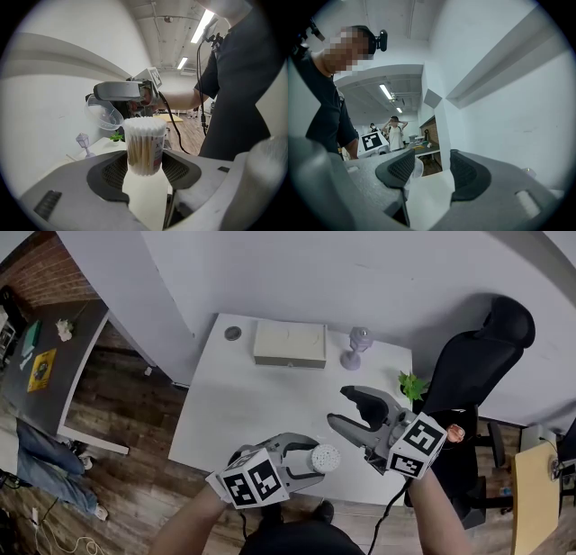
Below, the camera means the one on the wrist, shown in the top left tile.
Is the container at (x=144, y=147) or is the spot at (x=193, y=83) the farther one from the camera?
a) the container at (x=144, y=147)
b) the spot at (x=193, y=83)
b
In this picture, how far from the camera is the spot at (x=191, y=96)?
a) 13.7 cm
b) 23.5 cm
b
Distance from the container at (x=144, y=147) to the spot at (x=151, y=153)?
1.4 cm
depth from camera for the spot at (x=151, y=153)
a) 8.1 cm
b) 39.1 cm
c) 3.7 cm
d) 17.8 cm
a
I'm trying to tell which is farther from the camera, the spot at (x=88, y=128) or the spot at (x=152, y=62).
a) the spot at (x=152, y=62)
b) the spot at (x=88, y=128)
a
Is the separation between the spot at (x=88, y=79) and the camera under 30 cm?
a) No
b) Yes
a
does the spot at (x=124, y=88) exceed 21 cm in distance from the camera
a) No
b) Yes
a
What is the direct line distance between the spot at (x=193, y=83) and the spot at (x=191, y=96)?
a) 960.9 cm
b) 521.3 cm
b
